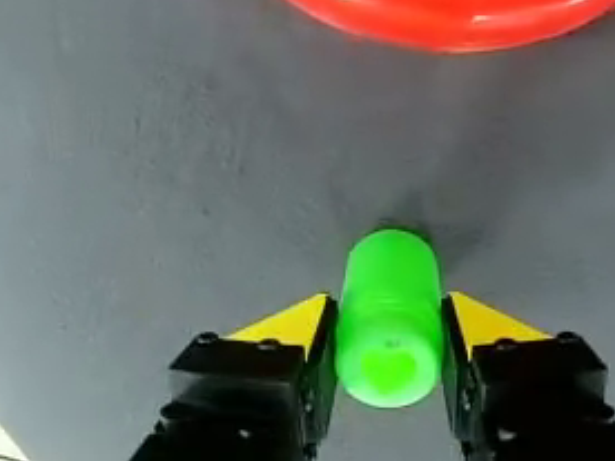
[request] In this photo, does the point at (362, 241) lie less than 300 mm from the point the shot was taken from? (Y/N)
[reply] Y.
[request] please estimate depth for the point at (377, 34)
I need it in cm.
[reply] Approximately 12.3 cm.
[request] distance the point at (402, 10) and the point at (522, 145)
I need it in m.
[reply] That's roughly 0.056 m.
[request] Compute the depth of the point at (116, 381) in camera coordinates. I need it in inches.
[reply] It's 7.5 in away.
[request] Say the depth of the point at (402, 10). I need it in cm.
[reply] Depth: 10.3 cm.
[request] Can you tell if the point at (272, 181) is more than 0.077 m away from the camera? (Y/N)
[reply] Y.
